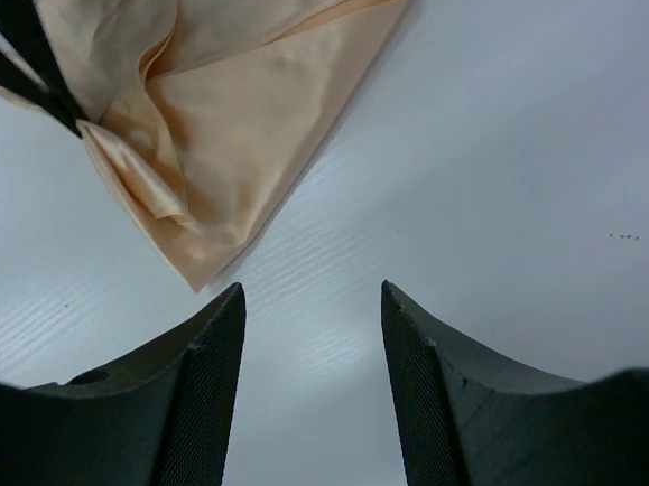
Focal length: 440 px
The surface at (210,7) is how far from the camera? Report lengths in centimetres. Answer: 28.2 centimeters.
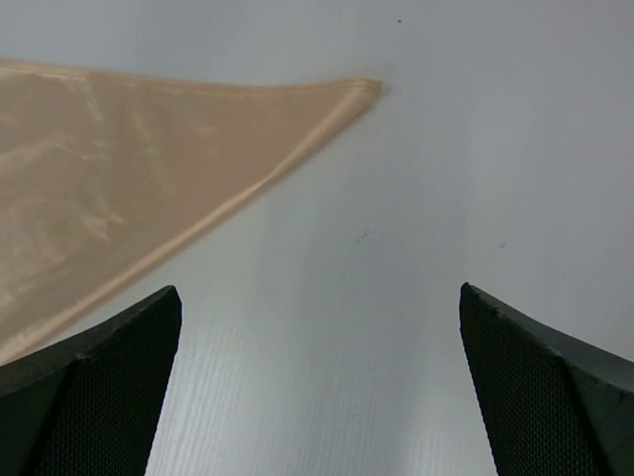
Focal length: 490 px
The surface at (479,145) is how far from the camera? Report lengths in centimetres. Answer: 38.8 centimeters.
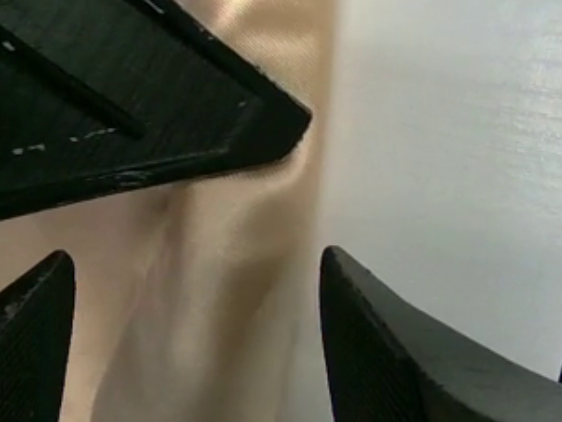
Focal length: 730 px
The surface at (250,231) is how far from the camera? Report lengths in centimetres. Answer: 16.7 centimeters.
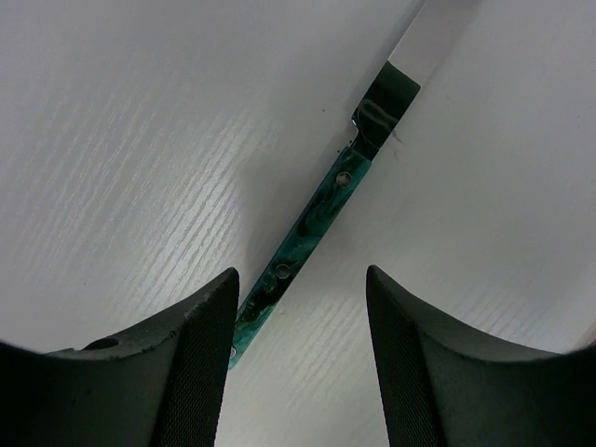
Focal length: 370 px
The surface at (158,51) is how far from the camera? Report lengths in centimetres. Answer: 14.0 centimeters.
